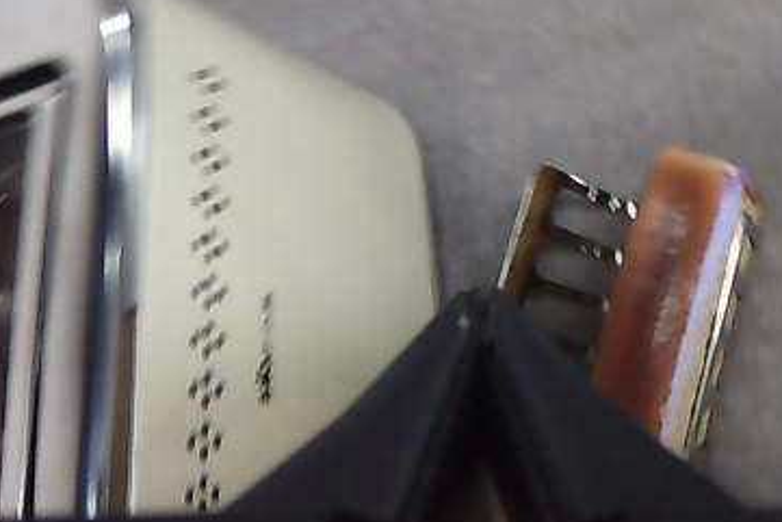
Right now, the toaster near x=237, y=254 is 19.1 centimeters from the gripper tips.
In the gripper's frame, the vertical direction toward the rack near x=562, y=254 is down.
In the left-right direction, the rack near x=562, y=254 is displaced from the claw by 3.0 centimeters right.
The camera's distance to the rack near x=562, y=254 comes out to 36.8 centimeters.
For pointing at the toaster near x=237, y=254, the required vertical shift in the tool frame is down.
